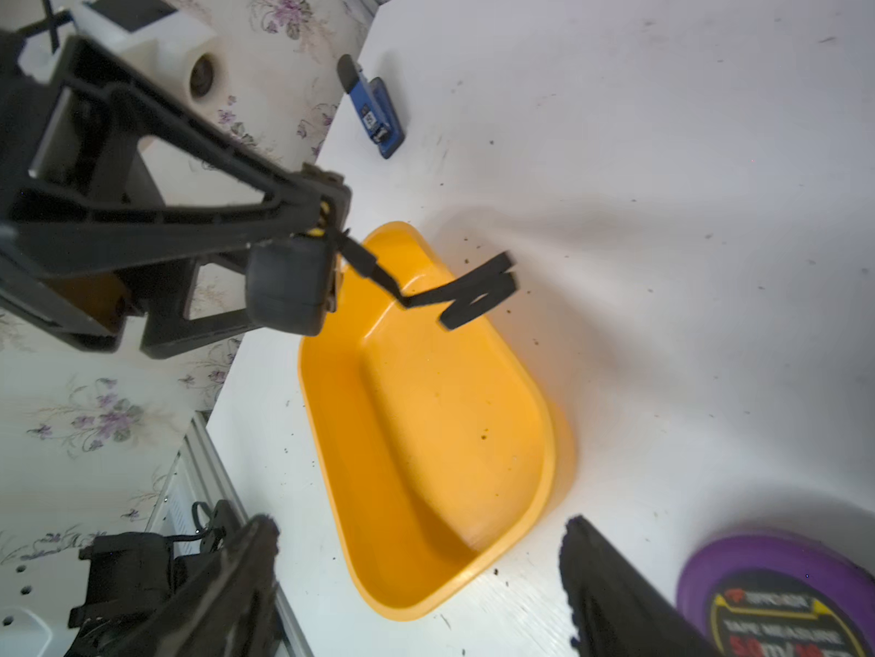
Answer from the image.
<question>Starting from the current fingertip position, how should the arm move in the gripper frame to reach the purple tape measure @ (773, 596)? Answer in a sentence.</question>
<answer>Your fingertips get to the purple tape measure @ (773, 596) if you move the hand 135 mm right, 57 mm down and 19 mm forward.</answer>
